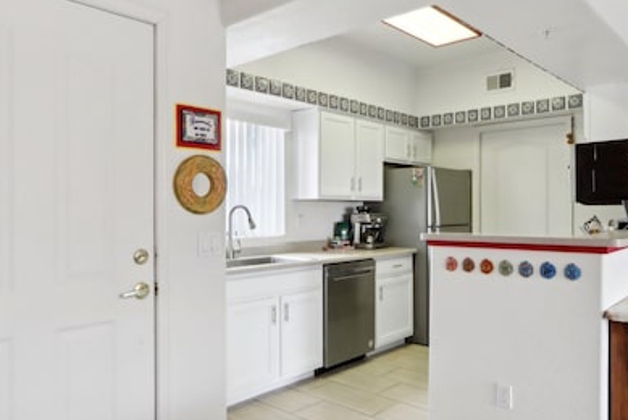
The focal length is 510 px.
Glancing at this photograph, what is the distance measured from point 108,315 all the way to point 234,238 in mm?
1962

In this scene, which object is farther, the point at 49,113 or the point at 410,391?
the point at 410,391

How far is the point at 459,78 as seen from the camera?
16.7 ft

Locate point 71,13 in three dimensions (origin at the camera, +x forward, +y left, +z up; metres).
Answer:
(1.96, 0.90, 0.74)

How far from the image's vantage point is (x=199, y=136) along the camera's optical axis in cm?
232

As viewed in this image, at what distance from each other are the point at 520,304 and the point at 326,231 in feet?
8.24

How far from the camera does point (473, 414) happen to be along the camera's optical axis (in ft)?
8.35

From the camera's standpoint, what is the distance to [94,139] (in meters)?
2.02

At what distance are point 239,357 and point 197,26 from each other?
2020 millimetres

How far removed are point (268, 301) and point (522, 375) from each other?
1693 millimetres

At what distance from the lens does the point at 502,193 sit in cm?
500

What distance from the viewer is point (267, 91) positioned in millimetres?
3812

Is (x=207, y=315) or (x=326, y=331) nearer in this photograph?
(x=207, y=315)

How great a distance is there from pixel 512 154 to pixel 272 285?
115 inches

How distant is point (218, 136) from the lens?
2404 millimetres

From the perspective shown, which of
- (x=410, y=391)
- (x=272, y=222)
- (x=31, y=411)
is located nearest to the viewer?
(x=31, y=411)

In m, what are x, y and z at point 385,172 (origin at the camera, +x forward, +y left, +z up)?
(4.97, -0.71, 0.38)

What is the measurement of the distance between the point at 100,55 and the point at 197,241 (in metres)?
0.85

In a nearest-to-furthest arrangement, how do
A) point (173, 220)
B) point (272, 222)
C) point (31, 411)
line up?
1. point (31, 411)
2. point (173, 220)
3. point (272, 222)

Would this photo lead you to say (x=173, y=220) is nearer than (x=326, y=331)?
Yes

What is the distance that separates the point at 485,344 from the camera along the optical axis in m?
2.49

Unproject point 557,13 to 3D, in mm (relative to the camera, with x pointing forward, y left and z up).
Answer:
(2264, -1136, 912)

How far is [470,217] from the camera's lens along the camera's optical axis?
5.14m
